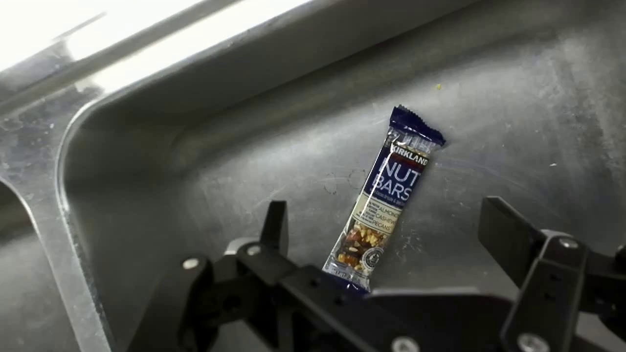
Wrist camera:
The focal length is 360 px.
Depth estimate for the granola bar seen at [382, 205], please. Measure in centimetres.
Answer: Around 28.3 centimetres
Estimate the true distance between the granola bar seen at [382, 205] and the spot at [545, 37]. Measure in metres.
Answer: Around 0.170 metres
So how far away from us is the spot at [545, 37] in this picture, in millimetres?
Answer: Around 259 millimetres
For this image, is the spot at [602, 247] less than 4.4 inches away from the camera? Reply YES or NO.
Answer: NO
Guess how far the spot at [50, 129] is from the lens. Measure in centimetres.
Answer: Around 21.2 centimetres
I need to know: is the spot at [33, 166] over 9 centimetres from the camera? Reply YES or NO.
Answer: YES
